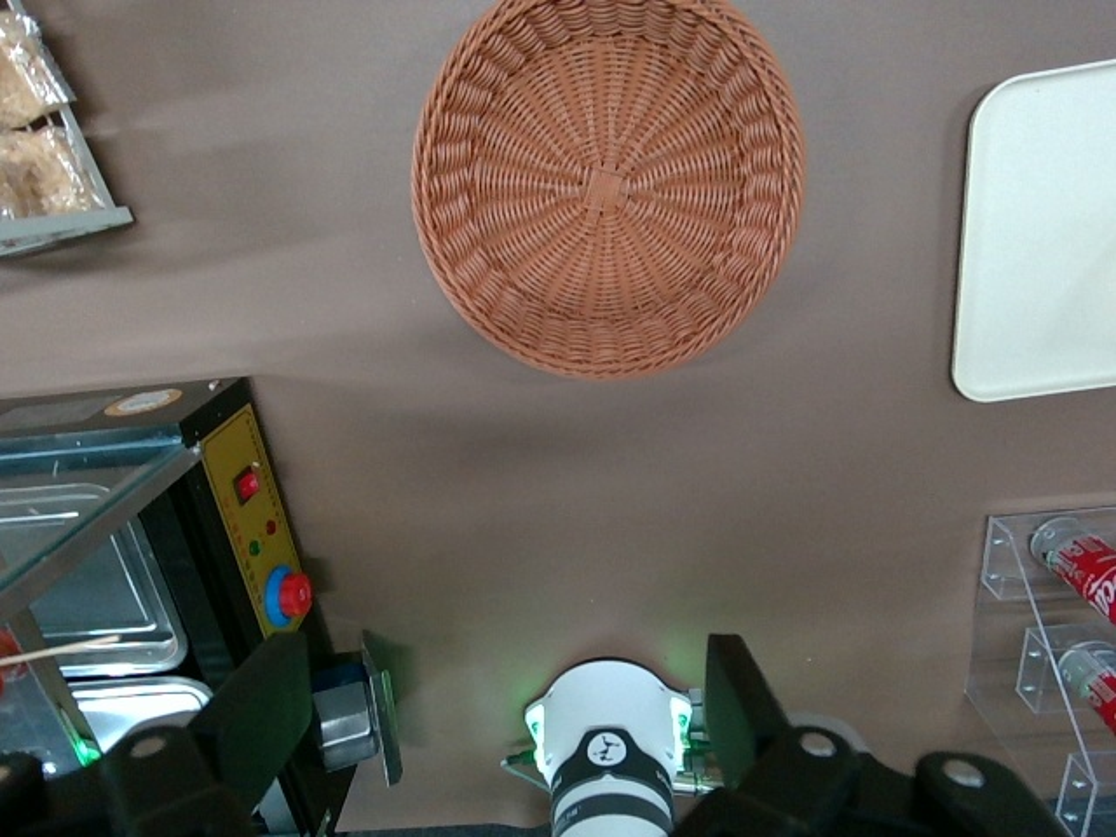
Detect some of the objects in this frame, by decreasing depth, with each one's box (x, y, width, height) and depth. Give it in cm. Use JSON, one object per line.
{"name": "clear acrylic rack", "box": [966, 507, 150, 330], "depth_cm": 70.5}
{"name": "metal tray", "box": [73, 677, 140, 75], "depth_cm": 64.7}
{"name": "red soda bottle", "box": [1029, 516, 87, 107], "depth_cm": 62.4}
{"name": "metal tray", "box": [0, 483, 187, 194], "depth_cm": 60.6}
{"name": "white rectangular tray", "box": [954, 61, 162, 340], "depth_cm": 57.5}
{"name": "black and yellow machine", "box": [0, 378, 354, 457], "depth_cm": 56.2}
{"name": "gray rack", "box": [0, 0, 134, 256], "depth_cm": 54.9}
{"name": "round wicker basket", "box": [412, 0, 392, 378], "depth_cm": 54.2}
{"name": "plastic-wrapped bread", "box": [0, 127, 103, 91], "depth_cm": 51.8}

